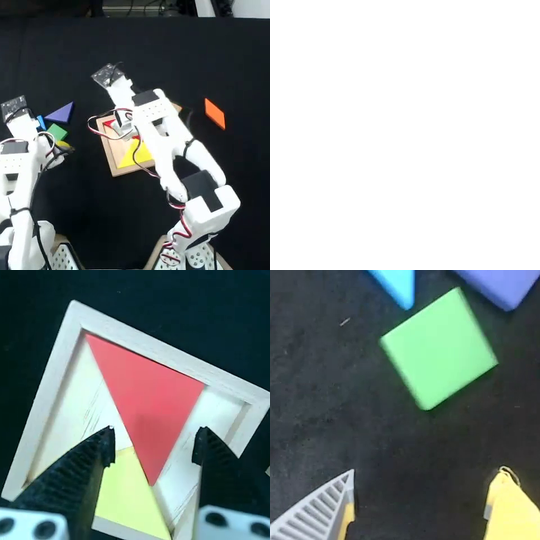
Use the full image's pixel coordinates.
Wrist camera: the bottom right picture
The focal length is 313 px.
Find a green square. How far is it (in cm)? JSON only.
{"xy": [438, 347], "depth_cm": 12.5}
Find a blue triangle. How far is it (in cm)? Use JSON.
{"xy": [392, 282], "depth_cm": 11.9}
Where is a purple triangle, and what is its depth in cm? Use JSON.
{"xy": [502, 284], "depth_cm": 12.3}
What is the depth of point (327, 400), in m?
0.134
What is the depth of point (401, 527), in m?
0.149
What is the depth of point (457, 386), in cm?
12.9
